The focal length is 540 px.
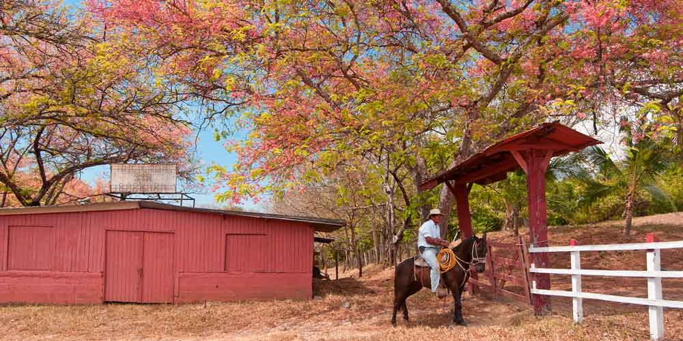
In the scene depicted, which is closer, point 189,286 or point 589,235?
point 189,286

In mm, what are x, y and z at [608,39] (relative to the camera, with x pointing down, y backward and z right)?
(-2796, -11477, 5716)

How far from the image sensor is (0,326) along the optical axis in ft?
39.1

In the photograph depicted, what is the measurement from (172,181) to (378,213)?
15348 millimetres

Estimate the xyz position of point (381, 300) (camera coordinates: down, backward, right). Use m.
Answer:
(3.30, -13.60, 1.01)

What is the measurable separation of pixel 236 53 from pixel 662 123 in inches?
385

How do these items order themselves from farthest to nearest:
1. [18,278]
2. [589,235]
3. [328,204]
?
1. [328,204]
2. [589,235]
3. [18,278]

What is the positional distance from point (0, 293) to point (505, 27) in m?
15.9

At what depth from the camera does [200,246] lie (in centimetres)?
1575

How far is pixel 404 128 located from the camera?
43.8 feet

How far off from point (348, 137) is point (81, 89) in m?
7.47

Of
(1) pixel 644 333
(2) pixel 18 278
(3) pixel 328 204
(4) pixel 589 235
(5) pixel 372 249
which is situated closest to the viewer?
(1) pixel 644 333

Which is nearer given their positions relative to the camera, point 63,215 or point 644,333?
point 644,333

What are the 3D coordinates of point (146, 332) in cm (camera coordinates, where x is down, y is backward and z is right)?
(335, -1109, -403)

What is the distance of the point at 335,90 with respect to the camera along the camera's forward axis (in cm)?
1591

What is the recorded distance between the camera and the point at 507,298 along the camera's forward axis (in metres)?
11.2

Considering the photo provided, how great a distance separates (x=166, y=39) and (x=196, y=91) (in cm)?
176

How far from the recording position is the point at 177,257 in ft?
51.4

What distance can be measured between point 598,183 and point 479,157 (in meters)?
14.5

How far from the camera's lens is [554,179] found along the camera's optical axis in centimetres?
2248

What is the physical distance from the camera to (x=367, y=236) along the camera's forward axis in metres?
35.8

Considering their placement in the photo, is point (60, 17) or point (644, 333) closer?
point (644, 333)

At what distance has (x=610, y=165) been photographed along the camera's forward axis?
21.5 metres
